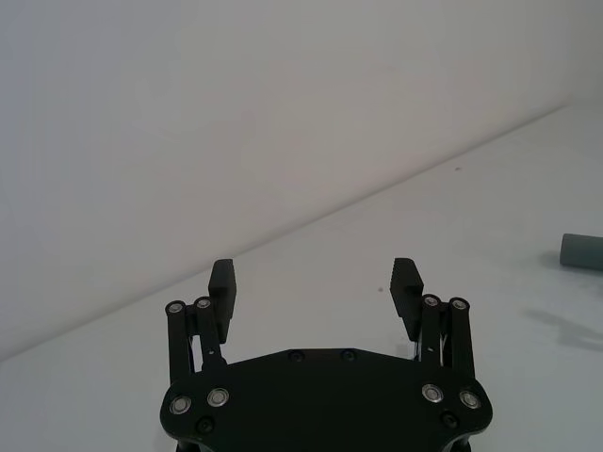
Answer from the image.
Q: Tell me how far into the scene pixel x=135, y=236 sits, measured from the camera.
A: The camera's distance to pixel x=135, y=236 comes out to 40.3 centimeters.
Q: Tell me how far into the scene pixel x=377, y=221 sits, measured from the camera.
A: The camera's distance to pixel x=377, y=221 comes out to 49.2 centimeters.
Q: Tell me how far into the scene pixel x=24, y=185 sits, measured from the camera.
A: The camera's distance to pixel x=24, y=185 comes out to 33.5 centimeters.
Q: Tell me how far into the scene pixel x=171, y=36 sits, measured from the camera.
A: The camera's distance to pixel x=171, y=36 comes out to 33.9 centimeters.
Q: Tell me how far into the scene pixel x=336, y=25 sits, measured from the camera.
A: The camera's distance to pixel x=336, y=25 comes out to 42.8 centimeters.
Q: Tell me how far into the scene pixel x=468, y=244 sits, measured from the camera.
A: The camera's distance to pixel x=468, y=244 comes out to 40.6 centimeters.
